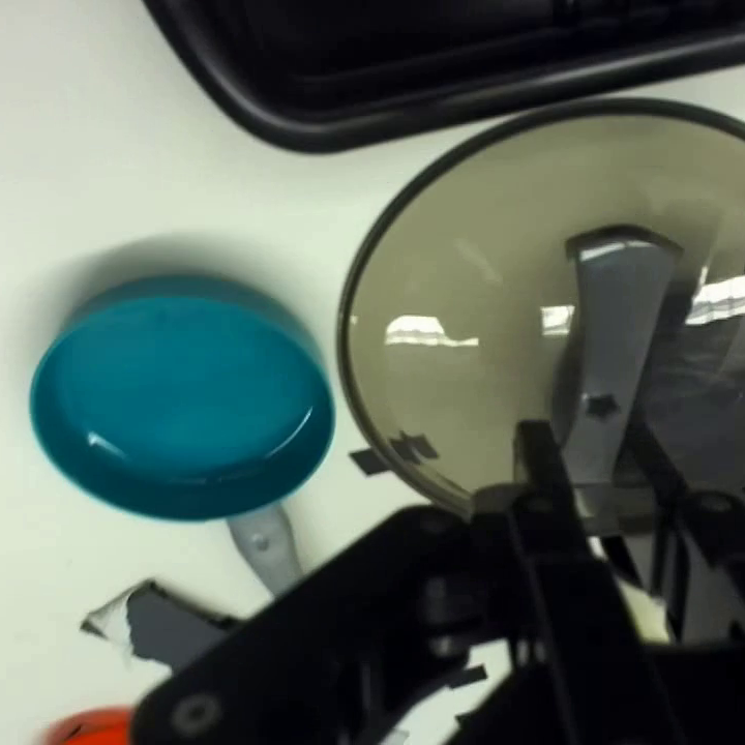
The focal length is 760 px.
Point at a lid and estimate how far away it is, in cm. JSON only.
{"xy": [604, 265], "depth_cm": 14.6}
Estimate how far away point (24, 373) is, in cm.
30.7
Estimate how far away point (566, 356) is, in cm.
16.1
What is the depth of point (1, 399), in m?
0.31
